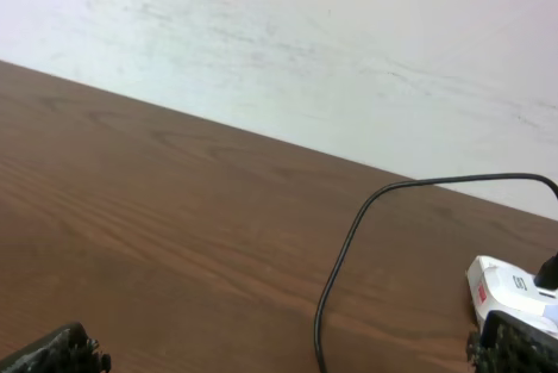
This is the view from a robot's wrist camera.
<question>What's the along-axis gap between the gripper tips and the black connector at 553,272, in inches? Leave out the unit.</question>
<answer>7.7</answer>
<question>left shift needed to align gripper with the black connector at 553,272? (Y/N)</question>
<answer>N</answer>
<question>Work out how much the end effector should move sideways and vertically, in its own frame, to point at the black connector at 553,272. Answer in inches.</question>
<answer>right: 8.9, down: 4.1</answer>
